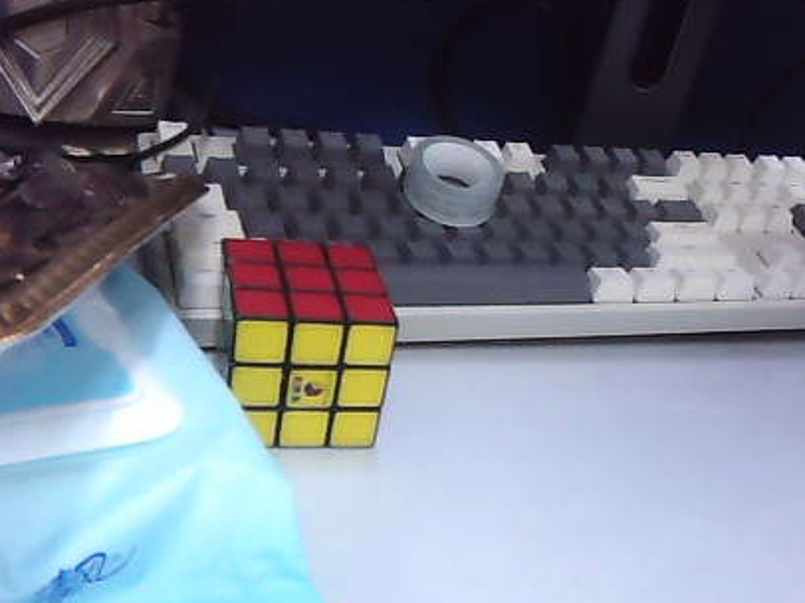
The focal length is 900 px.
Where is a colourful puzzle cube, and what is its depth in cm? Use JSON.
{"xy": [312, 324], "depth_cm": 29.5}
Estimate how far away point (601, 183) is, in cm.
48.4
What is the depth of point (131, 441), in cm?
25.5
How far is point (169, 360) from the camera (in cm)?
28.8
